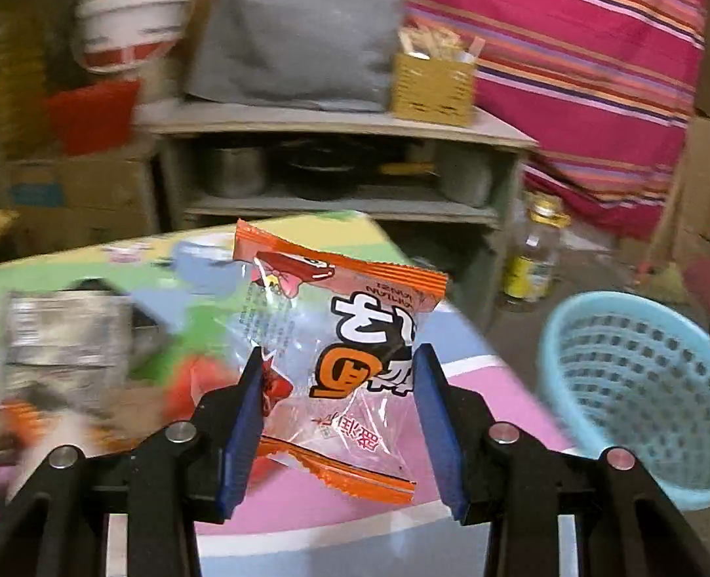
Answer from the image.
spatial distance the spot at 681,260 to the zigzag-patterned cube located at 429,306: not visible
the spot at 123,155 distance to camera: 0.622 m
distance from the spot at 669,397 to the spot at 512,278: 0.816 m
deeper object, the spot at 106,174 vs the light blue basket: the spot at 106,174
